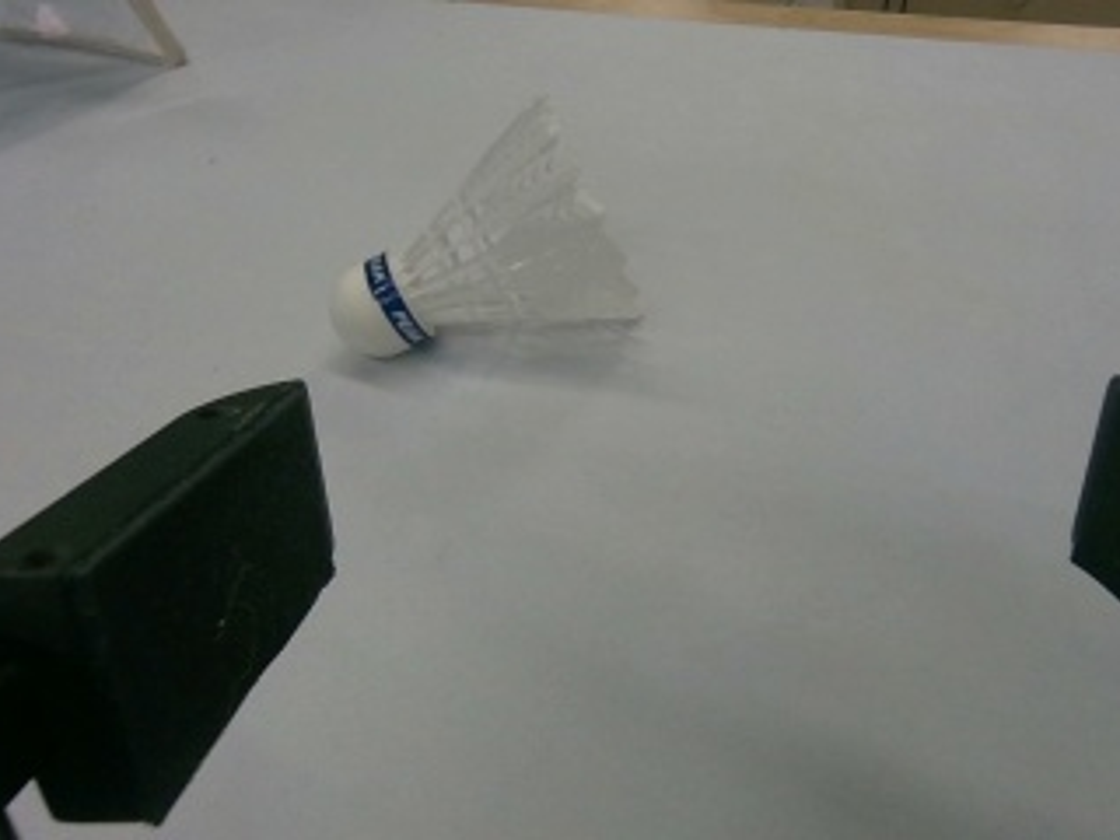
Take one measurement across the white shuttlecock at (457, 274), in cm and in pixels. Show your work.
Actual size: about 7.6 cm
Edges: (339, 334), (596, 205)
Size in pixels = sqrt((596 - 339)^2 + (334 - 205)^2) = 288 px
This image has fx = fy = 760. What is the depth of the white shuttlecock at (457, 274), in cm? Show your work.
Depth = focal length * actual size / size in pixels = 760 * 7.6 / 288 = 20.1 cm
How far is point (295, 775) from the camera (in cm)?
13.3
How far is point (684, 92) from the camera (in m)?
0.330
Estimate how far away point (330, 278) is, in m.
0.245
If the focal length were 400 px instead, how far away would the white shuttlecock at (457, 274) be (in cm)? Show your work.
Depth = focal length * actual size / size in pixels = 400 * 7.6 / 288 = 10.6 cm
